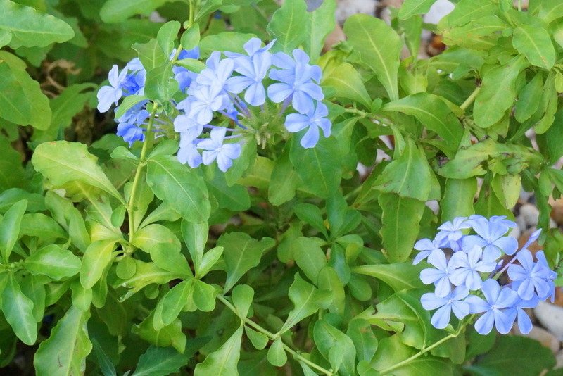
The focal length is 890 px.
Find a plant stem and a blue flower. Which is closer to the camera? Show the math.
Plant stem: pixel (138, 174), depth: about 47.1 cm
Blue flower: pixel (250, 71), depth: about 41.6 cm
Compare the depths: 41.6 < 47.1
Closer to the camera: blue flower
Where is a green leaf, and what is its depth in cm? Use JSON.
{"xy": [71, 165], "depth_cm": 48.0}
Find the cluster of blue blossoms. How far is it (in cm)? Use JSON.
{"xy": [226, 101], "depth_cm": 41.4}
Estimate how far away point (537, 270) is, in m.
0.446
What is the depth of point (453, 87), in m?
0.573
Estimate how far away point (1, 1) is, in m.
0.501
